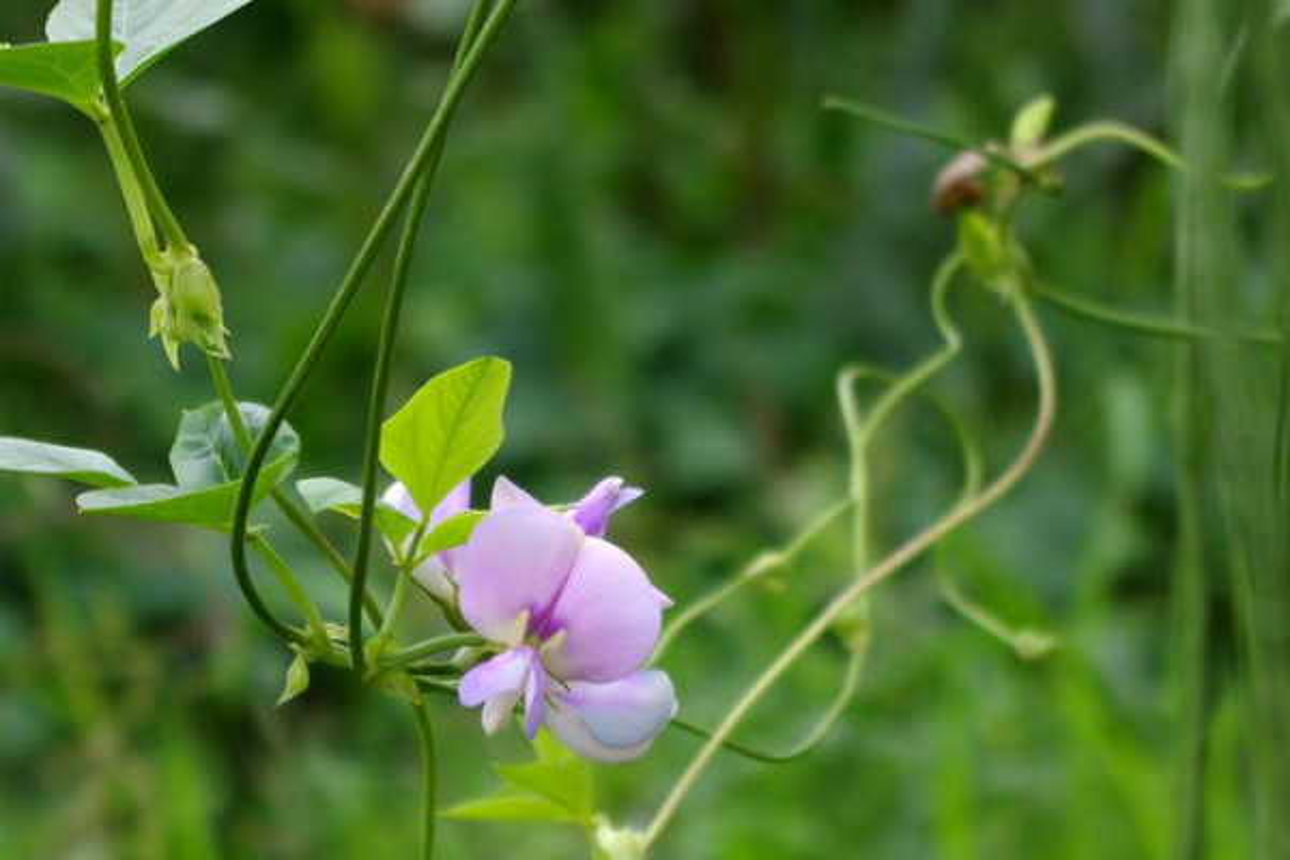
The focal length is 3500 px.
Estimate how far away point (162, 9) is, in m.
0.44
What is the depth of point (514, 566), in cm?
41.5
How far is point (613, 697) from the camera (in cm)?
42.3
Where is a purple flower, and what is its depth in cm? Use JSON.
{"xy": [502, 499], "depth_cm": 43.1}
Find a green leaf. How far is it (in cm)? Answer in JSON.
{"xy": [201, 474], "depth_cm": 42.9}
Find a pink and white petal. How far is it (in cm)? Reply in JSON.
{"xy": [600, 618], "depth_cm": 41.9}
